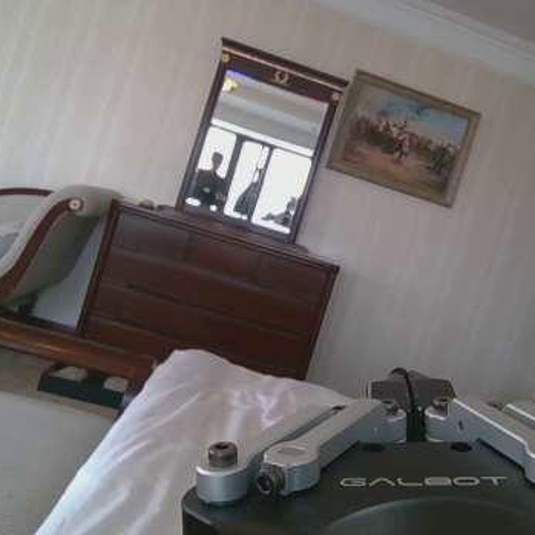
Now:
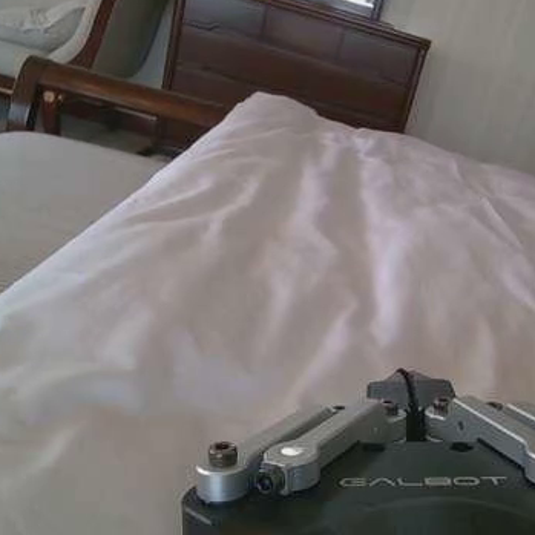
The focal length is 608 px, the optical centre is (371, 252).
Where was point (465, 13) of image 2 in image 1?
[371, 237]
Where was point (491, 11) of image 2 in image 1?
[394, 237]
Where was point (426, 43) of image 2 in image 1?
[336, 268]
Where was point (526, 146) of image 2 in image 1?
[429, 354]
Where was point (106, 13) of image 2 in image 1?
[39, 238]
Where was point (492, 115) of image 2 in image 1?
[398, 326]
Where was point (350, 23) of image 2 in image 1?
[266, 250]
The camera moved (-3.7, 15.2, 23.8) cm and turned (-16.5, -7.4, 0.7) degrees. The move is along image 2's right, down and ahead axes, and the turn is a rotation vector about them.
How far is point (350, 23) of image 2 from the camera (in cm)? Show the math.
In image 1: (266, 250)
Lens distortion: small
Corrected for the turn = (266, 250) rotated by (16.5, 7.4, -0.7) degrees = (342, 72)
Disparity in y = 72 − 23 = 49 px
Pixels from centre = 72 − 252 = -180 px
Depth = (focal length × move down − pixels from centre × move ahead) ÷ disparity = (608 × 15.2 − (-180) × 23.8) ÷ 49 = (9241.6 − (-4284)) ÷ 49 = 13525.6 ÷ 49 = 276.0 cm
